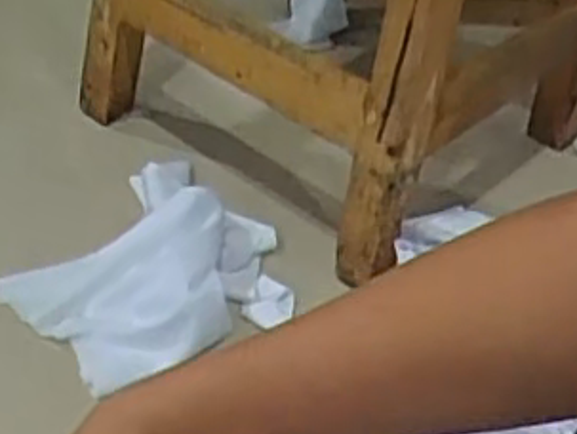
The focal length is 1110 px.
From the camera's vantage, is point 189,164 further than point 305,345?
Yes

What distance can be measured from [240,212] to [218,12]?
0.15 m

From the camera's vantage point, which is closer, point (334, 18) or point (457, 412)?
point (457, 412)

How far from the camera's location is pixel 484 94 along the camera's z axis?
29.98 inches

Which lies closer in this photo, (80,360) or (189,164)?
(80,360)

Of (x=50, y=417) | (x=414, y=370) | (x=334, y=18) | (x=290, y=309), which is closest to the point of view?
(x=414, y=370)

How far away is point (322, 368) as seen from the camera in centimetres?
44.4

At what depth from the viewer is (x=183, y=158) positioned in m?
0.87

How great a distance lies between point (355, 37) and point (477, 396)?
0.61 meters

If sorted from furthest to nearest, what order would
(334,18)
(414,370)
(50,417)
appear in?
(334,18) → (50,417) → (414,370)

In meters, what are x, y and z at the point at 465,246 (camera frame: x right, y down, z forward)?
(0.069, 0.012, 0.450)

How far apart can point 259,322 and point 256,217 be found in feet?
0.34

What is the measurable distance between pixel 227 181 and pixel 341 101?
138 mm

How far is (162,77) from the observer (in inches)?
36.24

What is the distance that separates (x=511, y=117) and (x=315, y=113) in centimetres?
23.6

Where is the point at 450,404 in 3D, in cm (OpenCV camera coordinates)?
(6.4, 7.5, 45.3)

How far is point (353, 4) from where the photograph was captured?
1.01m

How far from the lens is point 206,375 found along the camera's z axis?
447 millimetres

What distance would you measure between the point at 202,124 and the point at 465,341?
1.649 ft

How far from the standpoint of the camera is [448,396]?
17.76 inches

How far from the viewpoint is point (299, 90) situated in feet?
2.52

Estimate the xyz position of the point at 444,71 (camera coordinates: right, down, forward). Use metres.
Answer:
(0.095, -0.089, 0.706)

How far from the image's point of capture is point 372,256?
76.4cm
